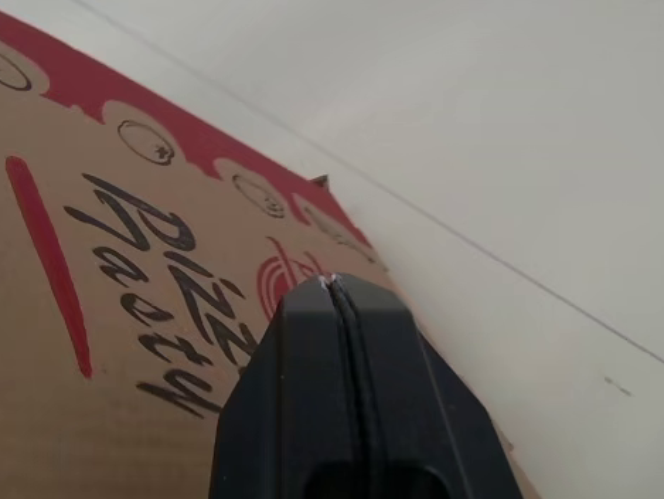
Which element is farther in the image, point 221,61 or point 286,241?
point 221,61

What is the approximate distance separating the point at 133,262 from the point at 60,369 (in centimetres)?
3.6

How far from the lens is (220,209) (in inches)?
6.52

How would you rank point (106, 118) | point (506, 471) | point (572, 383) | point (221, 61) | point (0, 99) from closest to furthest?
point (506, 471)
point (0, 99)
point (106, 118)
point (572, 383)
point (221, 61)

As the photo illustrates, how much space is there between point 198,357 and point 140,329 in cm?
1.3

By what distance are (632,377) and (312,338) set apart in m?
0.213

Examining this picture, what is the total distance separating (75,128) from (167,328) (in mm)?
68

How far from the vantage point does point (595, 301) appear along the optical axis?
10.35 inches

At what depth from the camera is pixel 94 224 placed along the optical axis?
117 mm

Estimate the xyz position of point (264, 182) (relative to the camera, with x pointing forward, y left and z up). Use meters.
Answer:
(0.210, 0.026, 0.026)

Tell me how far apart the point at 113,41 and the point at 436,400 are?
528 millimetres

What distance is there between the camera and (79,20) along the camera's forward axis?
541 mm

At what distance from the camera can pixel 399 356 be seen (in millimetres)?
70

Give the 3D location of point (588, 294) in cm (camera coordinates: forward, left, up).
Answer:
(26.5, -11.8, -2.1)

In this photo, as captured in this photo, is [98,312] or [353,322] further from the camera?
[98,312]

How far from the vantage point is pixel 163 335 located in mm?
107

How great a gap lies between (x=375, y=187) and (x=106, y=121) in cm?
19.2

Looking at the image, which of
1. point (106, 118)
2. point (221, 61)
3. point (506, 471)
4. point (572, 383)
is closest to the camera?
point (506, 471)

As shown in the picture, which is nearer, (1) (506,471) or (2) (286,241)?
(1) (506,471)

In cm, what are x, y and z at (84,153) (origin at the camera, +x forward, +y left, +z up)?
(13.6, 6.3, 2.4)

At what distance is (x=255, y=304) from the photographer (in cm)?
13.3

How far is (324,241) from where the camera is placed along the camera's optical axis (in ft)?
0.690

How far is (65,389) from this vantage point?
3.30 inches
